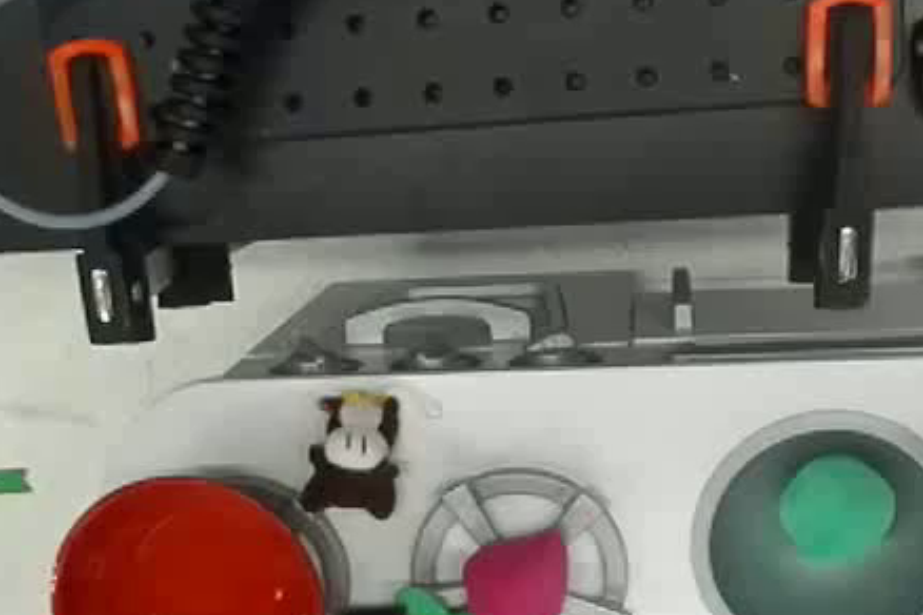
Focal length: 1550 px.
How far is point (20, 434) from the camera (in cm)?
145.8
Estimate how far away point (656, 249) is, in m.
1.360
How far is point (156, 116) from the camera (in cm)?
67.4
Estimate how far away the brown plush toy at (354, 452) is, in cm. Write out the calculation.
Real span ≈ 6.8 cm
Edge pixels: (348, 507), (362, 392)
Span in the image = √((362 - 348)² + (507 - 392)²) = 116 px
Depth = focal length × real span / span in the image = 1550 × 6.8 / 116 = 90.9 cm
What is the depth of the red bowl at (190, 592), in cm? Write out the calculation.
Real span ≈ 15.7 cm
Edge pixels: (53, 606), (325, 606)
Span in the image = 325 - 53 = 272 px
Depth = focal length × real span / span in the image = 1550 × 15.7 / 272 = 89.5 cm
